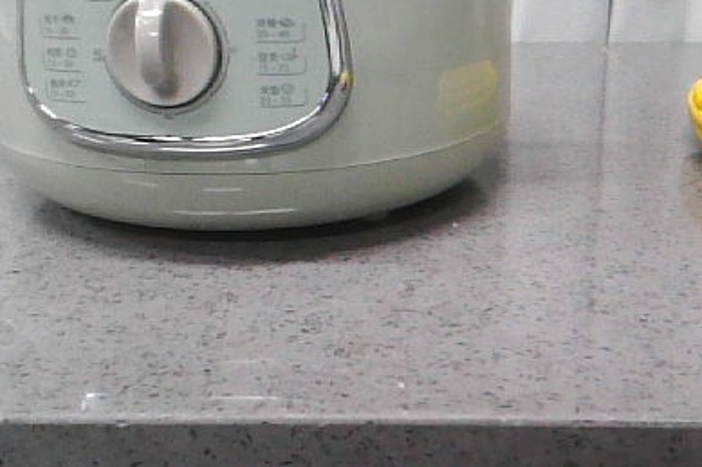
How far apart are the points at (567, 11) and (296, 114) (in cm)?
56.8
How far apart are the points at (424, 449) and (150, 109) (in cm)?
15.8
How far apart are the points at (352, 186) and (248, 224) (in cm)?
4.3
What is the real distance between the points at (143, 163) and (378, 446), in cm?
15.1
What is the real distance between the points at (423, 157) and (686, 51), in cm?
57.8
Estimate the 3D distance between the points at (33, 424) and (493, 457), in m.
0.132
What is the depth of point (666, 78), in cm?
85.5
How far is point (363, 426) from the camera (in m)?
0.253
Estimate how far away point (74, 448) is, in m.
0.256
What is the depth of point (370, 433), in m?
0.253
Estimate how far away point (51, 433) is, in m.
0.255
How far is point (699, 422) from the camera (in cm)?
25.2
